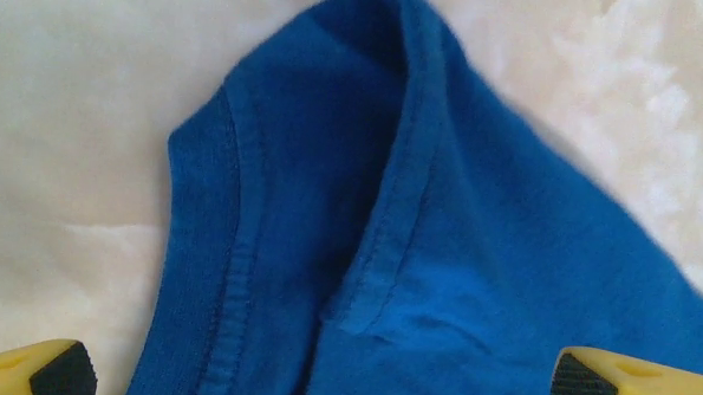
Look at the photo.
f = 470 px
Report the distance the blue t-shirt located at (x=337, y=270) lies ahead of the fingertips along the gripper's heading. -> About 3.8 cm.
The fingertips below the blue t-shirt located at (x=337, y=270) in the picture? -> Yes.
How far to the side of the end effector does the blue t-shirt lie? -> Right: 0.4 cm.
